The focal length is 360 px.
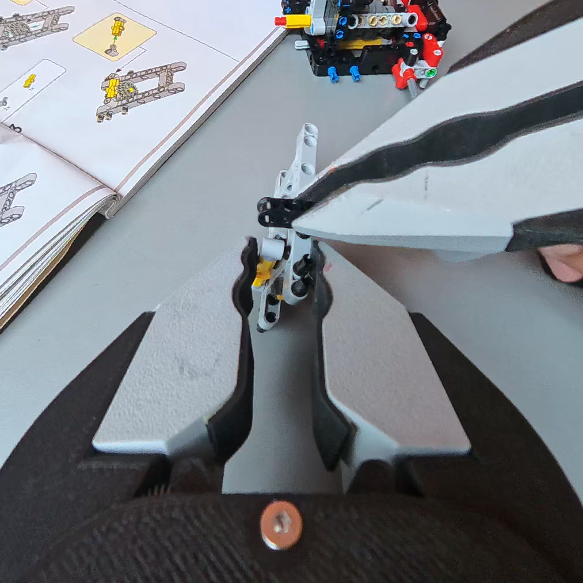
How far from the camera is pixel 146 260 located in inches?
6.75

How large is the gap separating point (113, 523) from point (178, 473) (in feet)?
0.04

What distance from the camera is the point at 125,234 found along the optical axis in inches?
6.90

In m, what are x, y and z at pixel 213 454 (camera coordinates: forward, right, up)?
(0.072, -0.016, -0.032)

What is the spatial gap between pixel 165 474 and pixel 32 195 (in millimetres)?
157

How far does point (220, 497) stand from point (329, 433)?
1.08 inches

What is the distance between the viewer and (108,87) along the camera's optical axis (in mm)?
203

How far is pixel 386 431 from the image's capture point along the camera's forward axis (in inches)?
2.65

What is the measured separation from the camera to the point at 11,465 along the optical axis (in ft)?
0.20

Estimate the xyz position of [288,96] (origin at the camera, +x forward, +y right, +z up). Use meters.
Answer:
(0.230, -0.002, 0.129)

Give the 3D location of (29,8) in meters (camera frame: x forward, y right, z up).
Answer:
(0.218, -0.168, 0.182)

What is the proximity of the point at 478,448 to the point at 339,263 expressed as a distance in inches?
2.55

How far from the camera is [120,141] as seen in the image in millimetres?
191

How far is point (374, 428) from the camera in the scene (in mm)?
68

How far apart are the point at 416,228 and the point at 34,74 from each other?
0.767 feet

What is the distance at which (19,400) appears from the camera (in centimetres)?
14.1

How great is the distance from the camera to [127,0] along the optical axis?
23.5cm
